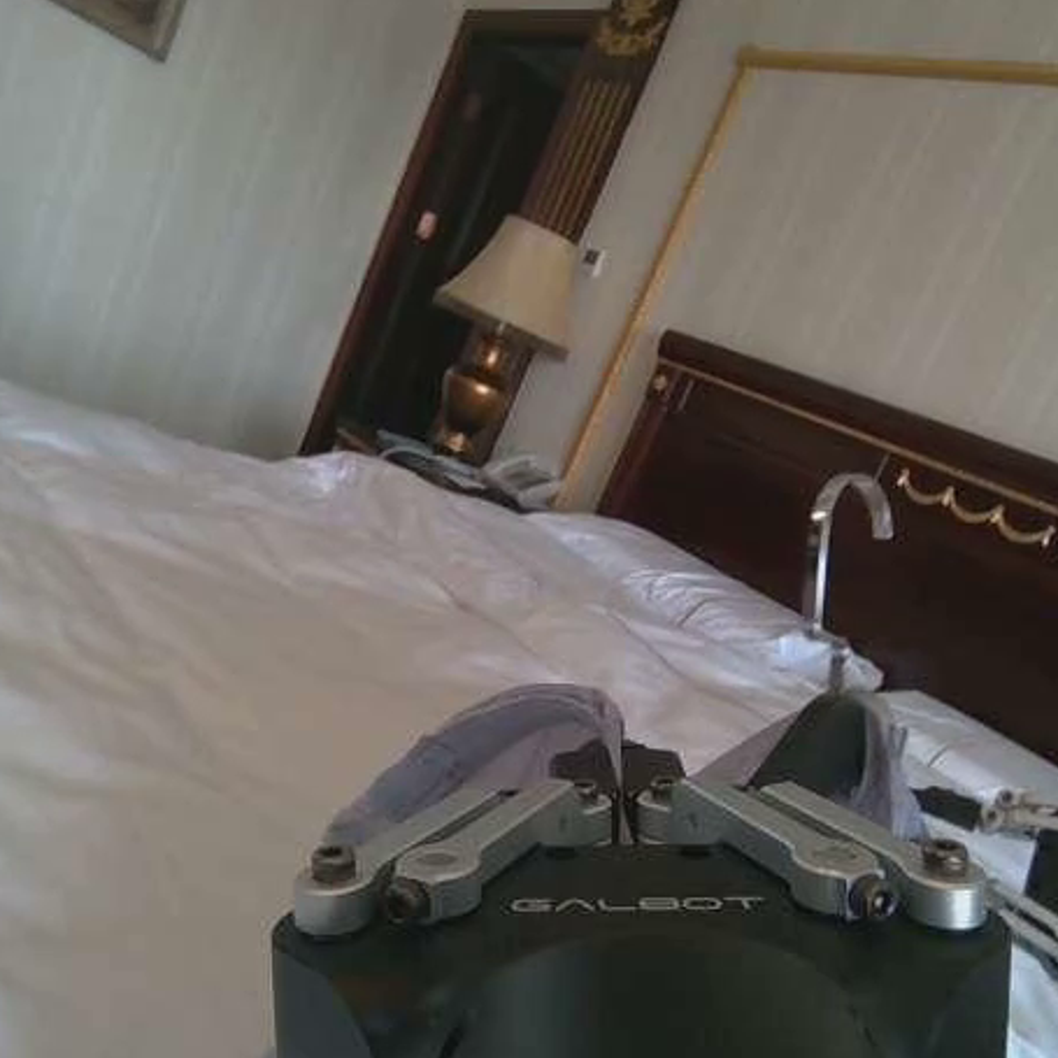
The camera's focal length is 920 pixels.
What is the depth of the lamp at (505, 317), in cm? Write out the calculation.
Actual size ≈ 57.5 cm
Endpoints: (441, 386), (573, 245)
Size in the image = √((573 − 441)² + (386 − 245)²) = 193 px
Distance from the camera = focal length × actual size ÷ size in the image = 920 × 57.5 ÷ 193 = 274.1 cm
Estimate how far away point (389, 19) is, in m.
3.49
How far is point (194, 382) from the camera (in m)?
3.60
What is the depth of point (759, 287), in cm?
244.6
